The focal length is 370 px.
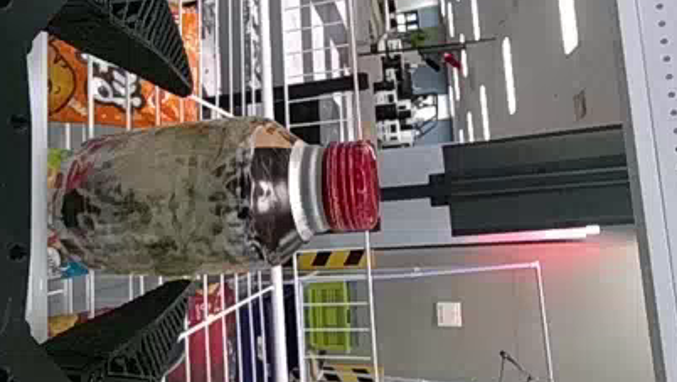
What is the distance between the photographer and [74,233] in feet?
0.470

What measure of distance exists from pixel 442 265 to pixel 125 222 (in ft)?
6.393

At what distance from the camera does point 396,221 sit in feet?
6.421

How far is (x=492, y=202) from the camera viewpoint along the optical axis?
1253mm

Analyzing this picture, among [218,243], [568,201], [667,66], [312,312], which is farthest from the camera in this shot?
[312,312]

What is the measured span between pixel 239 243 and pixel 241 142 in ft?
0.123

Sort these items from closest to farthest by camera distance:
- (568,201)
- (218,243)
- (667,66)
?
(218,243) → (667,66) → (568,201)

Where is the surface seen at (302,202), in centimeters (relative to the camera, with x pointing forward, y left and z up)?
(14.4, 1.4, -0.5)

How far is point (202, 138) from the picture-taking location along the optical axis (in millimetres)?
142

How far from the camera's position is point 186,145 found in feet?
0.465

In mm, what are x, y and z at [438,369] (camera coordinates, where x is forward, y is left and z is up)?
(1854, -509, -907)

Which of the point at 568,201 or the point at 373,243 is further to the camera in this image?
the point at 373,243

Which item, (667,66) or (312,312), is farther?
(312,312)

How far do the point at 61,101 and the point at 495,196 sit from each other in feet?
3.920

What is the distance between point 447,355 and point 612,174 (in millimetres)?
1175

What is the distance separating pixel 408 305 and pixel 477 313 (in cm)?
34.4

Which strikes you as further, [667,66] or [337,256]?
[337,256]

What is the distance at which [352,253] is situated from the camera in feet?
6.595

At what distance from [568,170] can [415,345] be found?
1.185 meters

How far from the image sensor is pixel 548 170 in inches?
46.46

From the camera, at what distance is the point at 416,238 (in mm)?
1936

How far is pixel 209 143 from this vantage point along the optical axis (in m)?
0.140

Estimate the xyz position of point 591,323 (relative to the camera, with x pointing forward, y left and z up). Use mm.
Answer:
(1744, -1216, -639)
